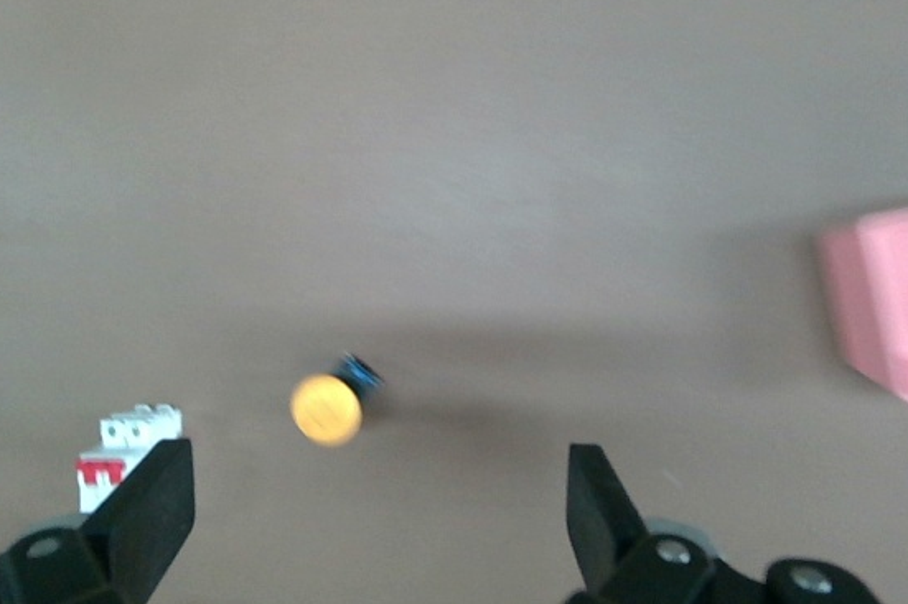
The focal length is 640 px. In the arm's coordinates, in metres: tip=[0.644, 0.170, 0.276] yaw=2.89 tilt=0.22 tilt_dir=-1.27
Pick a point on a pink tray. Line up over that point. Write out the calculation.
Pink tray: pixel (892, 356)
Where the gripper would land: (458, 341)
Error right in the image ≈ 0.255 m
Error up in the image ≈ -0.003 m
Image right, in the arm's axes = (cos(yaw), sin(yaw)) = (cos(2.89), sin(2.89)) = (-0.969, 0.249)
Image up, in the arm's axes = (-sin(yaw), cos(yaw)) = (-0.249, -0.969)
Move = error right × image right + error up × image up = 0.255 × (-0.969, 0.249) + (-0.003) × (-0.249, -0.969) = (-0.246, 0.066) m
New position = tip + move = (0.644, 0.170) + (-0.246, 0.066) = (0.398, 0.236) m
Distance to move = √((-0.246)² + 0.066²) = 0.255 m
Lined up to begin with (within 0.02 m)? 0.255 ≥ 0.02, so no
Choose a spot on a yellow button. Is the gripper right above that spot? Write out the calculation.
Yellow button: pixel (323, 405)
Where the gripper would land: (458, 341)
Error right in the image ≈ -0.076 m
Error up in the image ≈ -0.031 m
Image right, in the arm's axes = (cos(yaw), sin(yaw)) = (cos(2.89), sin(2.89)) = (-0.969, 0.249)
Image up, in the arm's axes = (-sin(yaw), cos(yaw)) = (-0.249, -0.969)
Move = error right × image right + error up × image up = -0.076 × (-0.969, 0.249) + (-0.031) × (-0.249, -0.969) = (0.081, 0.011) m
New position = tip + move = (0.644, 0.170) + (0.081, 0.011) = (0.725, 0.181) m
Distance to move = √(0.081² + 0.011²) = 0.082 m
Lined up (within 0.02 m)? 0.082 ≥ 0.02, so no
